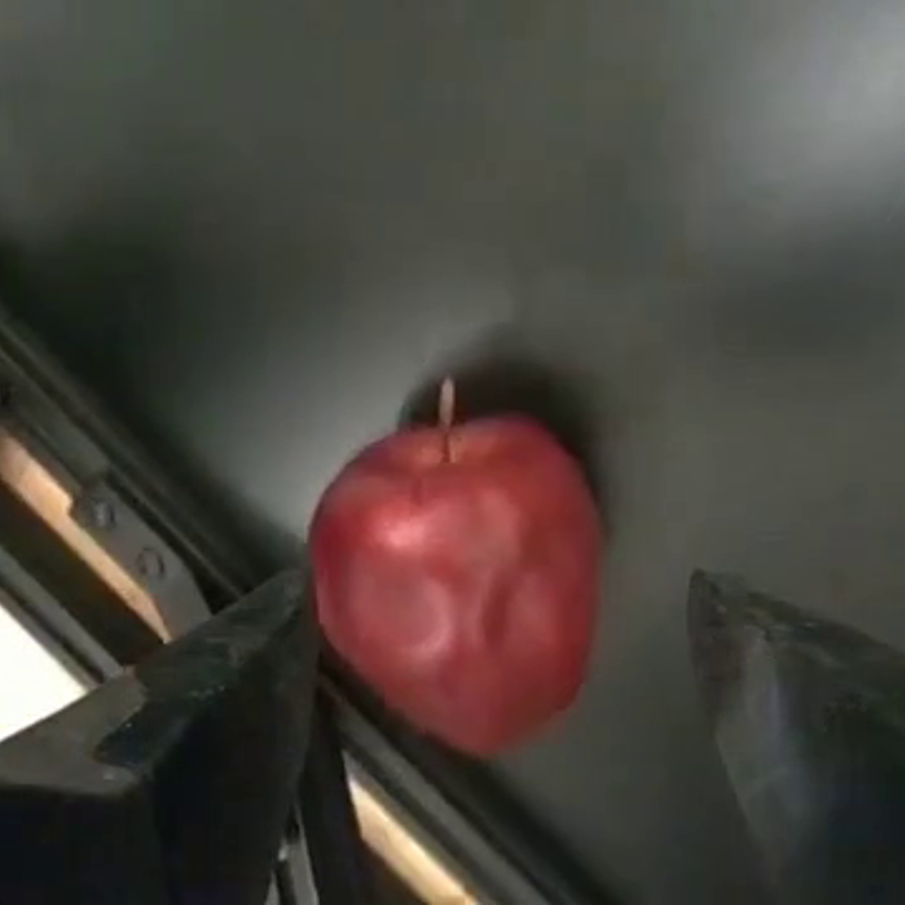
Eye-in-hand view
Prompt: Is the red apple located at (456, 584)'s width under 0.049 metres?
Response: No.

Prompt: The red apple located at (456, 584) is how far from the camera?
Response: 16.7 centimetres.

